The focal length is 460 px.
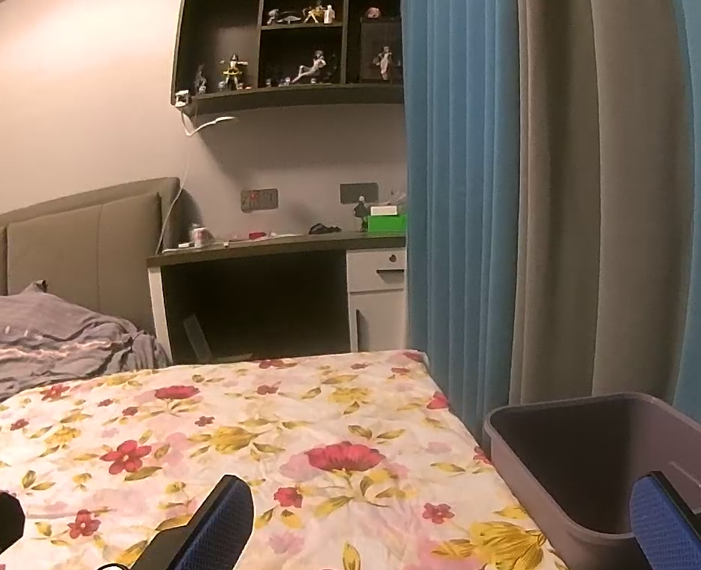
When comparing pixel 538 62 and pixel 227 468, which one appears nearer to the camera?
pixel 227 468

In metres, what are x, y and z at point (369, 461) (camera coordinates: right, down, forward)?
(0.017, 0.183, 0.457)

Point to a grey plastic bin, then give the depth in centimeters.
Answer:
(622, 464), 47.4 centimeters

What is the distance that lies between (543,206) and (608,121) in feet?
0.504

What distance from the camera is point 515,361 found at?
0.700 m

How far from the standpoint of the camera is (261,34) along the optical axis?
173.1 cm

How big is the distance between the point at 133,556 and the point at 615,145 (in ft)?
2.147

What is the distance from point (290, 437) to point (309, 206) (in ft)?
5.583

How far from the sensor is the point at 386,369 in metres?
0.737

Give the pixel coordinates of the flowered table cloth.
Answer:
(369, 539)

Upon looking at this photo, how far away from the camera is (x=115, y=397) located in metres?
0.683

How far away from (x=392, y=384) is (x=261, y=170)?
64.81 inches

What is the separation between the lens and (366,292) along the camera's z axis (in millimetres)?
1616

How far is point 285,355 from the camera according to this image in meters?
1.843

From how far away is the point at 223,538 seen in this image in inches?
3.46

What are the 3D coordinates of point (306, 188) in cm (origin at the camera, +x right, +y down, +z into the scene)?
(-21.3, -45.2, 212.2)

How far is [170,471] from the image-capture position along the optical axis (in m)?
0.455

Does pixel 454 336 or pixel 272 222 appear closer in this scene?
pixel 454 336

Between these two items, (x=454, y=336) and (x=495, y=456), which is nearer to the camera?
(x=495, y=456)
